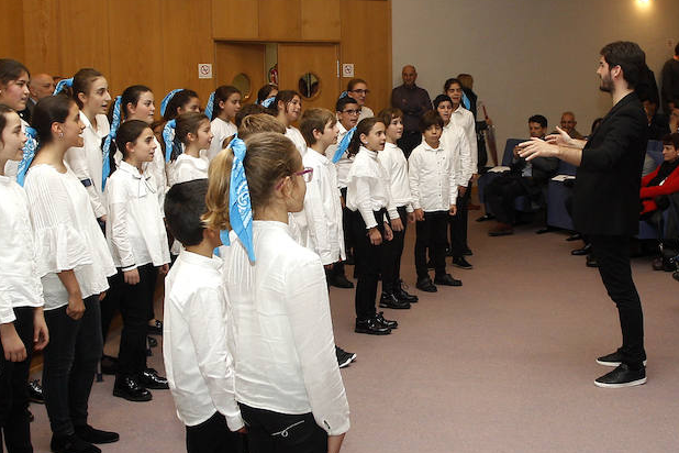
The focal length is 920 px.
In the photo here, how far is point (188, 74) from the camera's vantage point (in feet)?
34.2

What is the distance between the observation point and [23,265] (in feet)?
11.4

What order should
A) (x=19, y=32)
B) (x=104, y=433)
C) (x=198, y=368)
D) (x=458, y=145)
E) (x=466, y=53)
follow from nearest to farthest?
(x=198, y=368) → (x=104, y=433) → (x=458, y=145) → (x=19, y=32) → (x=466, y=53)

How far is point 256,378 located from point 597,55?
11.8 m

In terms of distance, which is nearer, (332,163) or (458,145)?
(332,163)

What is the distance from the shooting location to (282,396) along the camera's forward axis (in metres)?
2.42

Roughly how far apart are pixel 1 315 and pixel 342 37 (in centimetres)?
848

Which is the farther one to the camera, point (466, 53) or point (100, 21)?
point (466, 53)

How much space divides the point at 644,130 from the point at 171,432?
9.14 ft

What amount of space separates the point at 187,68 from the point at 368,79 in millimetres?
2394

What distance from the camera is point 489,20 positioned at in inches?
485

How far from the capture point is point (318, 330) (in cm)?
236

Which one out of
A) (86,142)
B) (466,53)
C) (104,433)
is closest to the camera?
(104,433)

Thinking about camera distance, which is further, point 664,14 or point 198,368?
point 664,14

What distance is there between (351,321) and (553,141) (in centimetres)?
254

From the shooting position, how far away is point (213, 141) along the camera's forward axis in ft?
22.0

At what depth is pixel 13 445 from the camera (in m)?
3.66

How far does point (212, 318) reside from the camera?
2.92 metres

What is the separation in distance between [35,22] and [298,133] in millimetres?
3782

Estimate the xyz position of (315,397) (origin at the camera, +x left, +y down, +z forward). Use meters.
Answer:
(0.06, 0.43, 2.36)

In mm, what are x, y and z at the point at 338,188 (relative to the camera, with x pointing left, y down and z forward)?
(-4, -262, 6322)

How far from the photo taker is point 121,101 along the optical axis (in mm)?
6013

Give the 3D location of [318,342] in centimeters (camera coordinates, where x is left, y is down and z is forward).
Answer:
(5, 29, 235)
